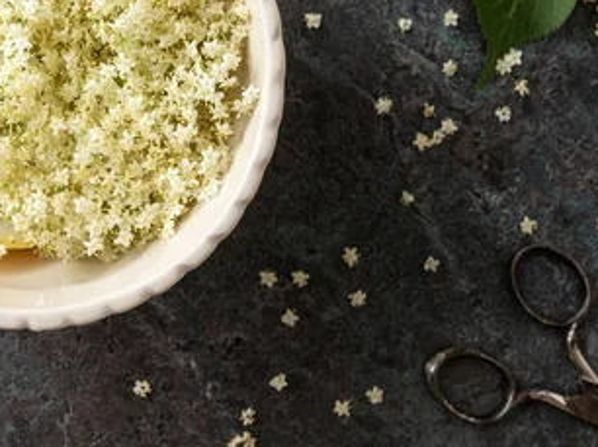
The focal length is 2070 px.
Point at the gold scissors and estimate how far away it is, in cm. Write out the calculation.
Pixel: (516, 397)
Endpoints: (460, 418), (591, 299)
Size in the image = √((591 − 460)² + (418 − 299)²) = 177 px
Actual size ≈ 5.5 cm
Depth = focal length × actual size / size in the image = 2070 × 5.5 / 177 = 64.3 cm
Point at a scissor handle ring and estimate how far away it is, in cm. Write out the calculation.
Pixel: (479, 356)
Endpoints: (427, 362), (512, 408)
Size in the image = √((512 − 427)² + (408 − 362)²) = 97 px
Actual size ≈ 3.1 cm
Depth = focal length × actual size / size in the image = 2070 × 3.1 / 97 = 66.2 cm
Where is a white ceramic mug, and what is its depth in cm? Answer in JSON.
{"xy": [22, 272], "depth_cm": 59.7}
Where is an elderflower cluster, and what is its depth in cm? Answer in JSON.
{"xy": [47, 47], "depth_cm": 57.9}
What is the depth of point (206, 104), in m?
0.58
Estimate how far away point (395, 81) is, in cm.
66.1
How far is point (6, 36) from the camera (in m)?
0.58
